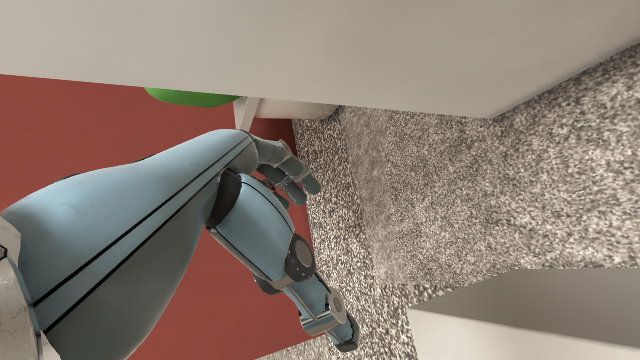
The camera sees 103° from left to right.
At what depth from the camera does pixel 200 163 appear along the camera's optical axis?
0.306 feet

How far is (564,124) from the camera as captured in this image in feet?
1.317

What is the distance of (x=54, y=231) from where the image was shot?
4.9cm

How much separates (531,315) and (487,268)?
17.42 inches

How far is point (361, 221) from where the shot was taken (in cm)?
92.0

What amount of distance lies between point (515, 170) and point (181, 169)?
55.5cm

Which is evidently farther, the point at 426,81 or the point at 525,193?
the point at 525,193

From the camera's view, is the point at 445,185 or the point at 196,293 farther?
the point at 196,293

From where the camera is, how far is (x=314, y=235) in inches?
51.09

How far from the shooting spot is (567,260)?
16.00 inches

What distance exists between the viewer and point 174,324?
0.992 m

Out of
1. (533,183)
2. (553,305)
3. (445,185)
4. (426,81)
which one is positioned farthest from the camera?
(445,185)

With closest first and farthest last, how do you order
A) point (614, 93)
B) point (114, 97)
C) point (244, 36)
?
point (244, 36)
point (614, 93)
point (114, 97)

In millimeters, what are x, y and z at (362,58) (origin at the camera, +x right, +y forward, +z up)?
(44, 266, 127)

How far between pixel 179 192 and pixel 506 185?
0.565 metres

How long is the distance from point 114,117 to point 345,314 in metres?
1.405

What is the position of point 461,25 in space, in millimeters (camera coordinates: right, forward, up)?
(137, 247, 150)

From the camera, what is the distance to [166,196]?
0.070 metres

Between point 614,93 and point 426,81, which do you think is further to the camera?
point 614,93

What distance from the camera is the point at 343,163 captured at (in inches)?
39.79

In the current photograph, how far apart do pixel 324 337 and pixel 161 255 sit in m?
1.411

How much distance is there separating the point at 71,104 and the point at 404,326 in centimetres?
153.9

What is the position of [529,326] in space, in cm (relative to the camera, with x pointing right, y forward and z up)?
(11.1, 13.5, -7.8)
